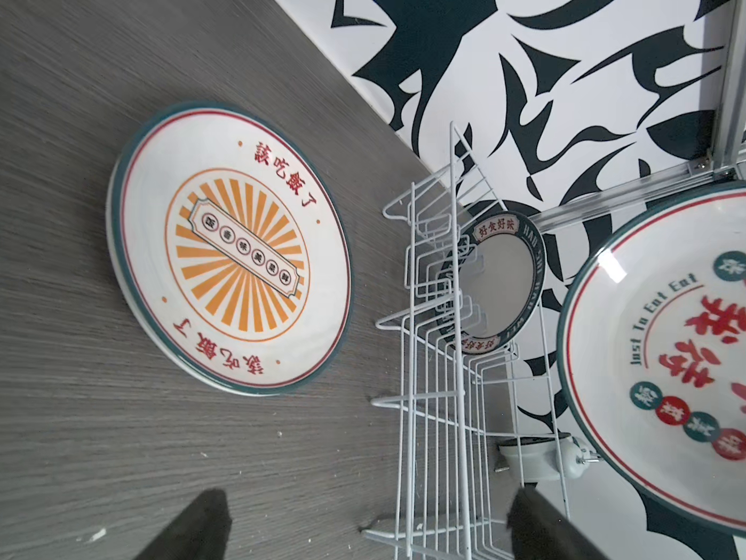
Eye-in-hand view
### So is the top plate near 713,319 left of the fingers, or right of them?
Hmm, right.

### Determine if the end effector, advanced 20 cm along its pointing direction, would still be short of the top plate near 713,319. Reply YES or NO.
NO

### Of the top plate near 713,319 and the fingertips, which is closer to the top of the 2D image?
The top plate near 713,319 is closer to the top edge than the fingertips.

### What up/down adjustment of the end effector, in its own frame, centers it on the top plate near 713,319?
You'd move 2.4 cm down.

